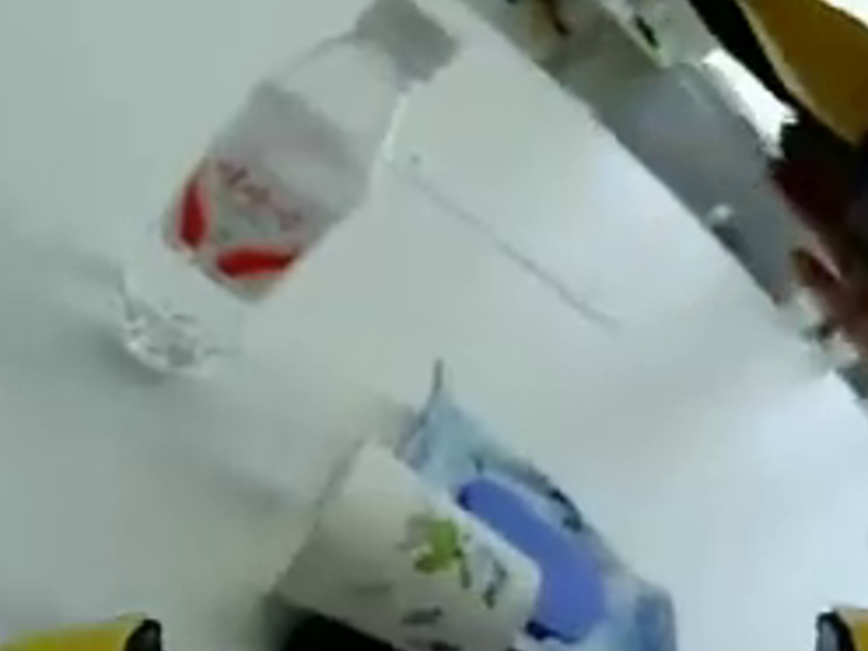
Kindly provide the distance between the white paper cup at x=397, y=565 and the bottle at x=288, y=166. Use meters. 0.131 m
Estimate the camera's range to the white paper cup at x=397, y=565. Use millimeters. 229 mm
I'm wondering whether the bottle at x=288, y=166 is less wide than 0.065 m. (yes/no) yes
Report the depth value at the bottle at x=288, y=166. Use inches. 8.8 in
